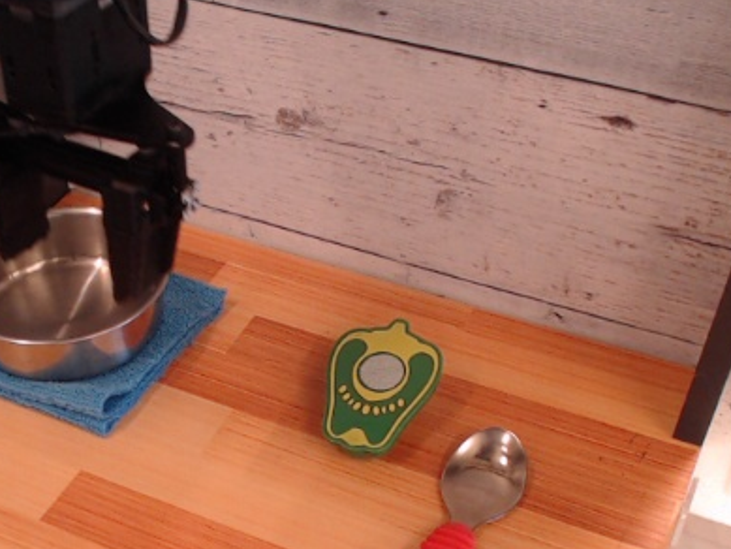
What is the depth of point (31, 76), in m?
0.357
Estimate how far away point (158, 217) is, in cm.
37.5
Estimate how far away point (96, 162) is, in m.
0.379
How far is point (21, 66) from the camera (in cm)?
35.6
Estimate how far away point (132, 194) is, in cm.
36.1
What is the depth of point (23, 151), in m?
0.390
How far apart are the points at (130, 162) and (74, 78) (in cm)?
3.1
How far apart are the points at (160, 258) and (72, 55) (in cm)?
8.0
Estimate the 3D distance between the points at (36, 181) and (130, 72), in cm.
6.4
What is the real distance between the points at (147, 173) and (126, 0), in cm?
5.4
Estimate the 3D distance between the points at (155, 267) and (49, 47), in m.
0.086
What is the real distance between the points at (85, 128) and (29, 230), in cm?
7.6
